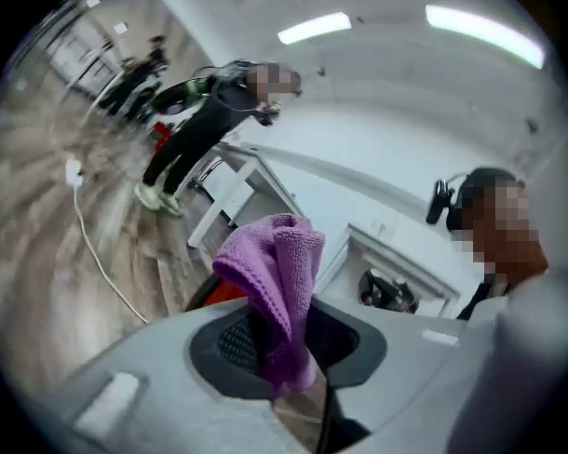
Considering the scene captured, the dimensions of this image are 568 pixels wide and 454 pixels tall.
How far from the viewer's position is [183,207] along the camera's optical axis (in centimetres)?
125.0

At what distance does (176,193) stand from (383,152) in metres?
2.297

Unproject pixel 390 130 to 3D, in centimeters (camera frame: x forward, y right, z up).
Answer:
(133.1, 135.7, 122.7)

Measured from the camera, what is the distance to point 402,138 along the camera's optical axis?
48.29 inches

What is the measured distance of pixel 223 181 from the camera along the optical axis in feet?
8.563

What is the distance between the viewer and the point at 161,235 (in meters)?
0.639

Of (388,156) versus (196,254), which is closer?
(196,254)

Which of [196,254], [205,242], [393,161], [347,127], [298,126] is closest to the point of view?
[196,254]

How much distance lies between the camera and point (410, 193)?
1.026 meters

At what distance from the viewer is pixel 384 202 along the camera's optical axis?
120.2cm

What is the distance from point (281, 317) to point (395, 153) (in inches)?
74.45

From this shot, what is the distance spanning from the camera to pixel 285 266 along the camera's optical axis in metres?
0.080

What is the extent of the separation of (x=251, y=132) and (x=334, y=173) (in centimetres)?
228.3

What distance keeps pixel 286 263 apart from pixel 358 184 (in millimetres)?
1614

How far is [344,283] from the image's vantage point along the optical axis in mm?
1143

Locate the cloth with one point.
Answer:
(274,262)

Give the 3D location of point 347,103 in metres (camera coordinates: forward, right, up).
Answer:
(1.864, 1.113, 2.151)

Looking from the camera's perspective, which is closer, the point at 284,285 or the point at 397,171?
the point at 284,285
